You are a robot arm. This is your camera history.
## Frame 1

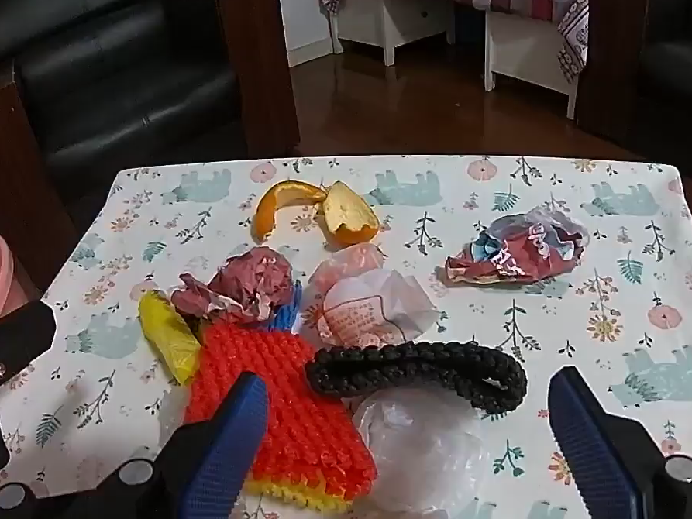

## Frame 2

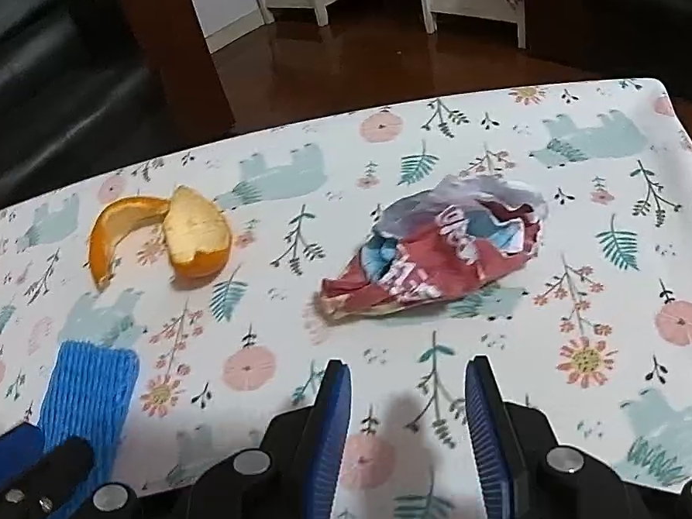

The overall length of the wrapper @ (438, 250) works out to 0.10 m.
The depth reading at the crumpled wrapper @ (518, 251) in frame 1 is 0.28 m.
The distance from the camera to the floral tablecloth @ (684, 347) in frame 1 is 0.25 m.
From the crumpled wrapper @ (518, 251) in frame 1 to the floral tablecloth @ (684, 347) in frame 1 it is 0.12 m.
